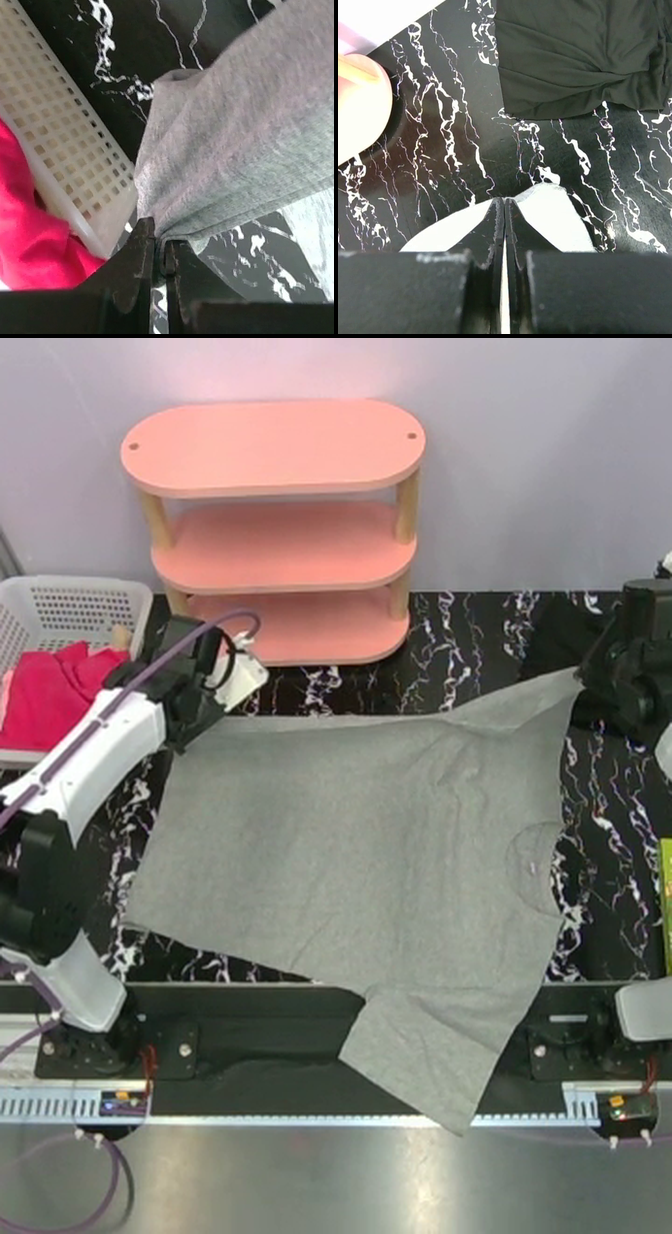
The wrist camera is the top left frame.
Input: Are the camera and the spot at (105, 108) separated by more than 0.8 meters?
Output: no
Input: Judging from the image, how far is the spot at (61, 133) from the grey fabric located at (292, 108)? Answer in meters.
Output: 0.178 meters
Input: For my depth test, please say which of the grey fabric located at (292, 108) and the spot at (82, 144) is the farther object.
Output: the spot at (82, 144)
